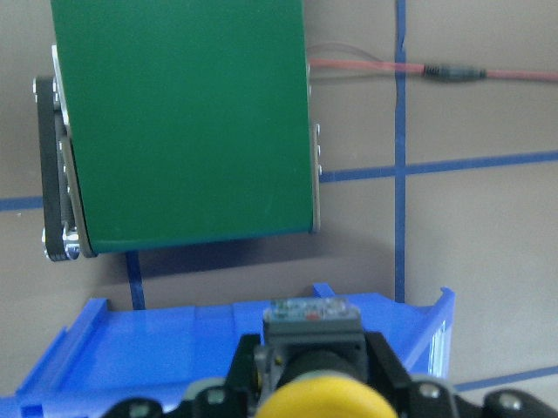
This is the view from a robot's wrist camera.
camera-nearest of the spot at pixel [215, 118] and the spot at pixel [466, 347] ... spot at pixel [215, 118]
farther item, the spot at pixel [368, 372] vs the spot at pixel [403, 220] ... spot at pixel [403, 220]
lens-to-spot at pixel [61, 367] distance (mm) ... 234
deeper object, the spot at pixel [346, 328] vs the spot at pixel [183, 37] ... spot at pixel [183, 37]
